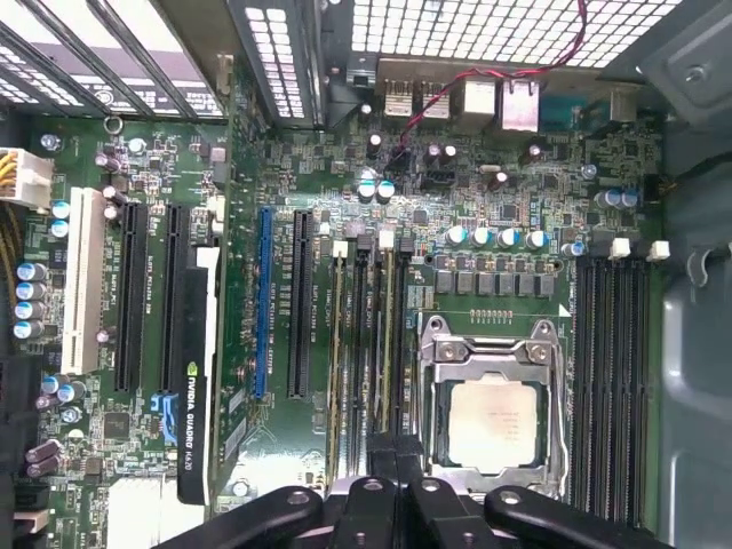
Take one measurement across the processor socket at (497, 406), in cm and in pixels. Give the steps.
Actual size ~ 7.3 cm
Endpoints: (419, 406), (563, 406)
Size in pixels = 563 - 419 = 144 px
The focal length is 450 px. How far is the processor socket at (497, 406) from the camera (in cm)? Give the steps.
Depth = focal length * actual size / size in pixels = 450 * 7.3 / 144 = 22.8 cm
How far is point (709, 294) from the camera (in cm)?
21.1
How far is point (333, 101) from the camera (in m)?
0.23
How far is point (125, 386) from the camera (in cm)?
21.0
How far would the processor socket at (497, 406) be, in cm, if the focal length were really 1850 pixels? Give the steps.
Depth = focal length * actual size / size in pixels = 1850 * 7.3 / 144 = 93.8 cm
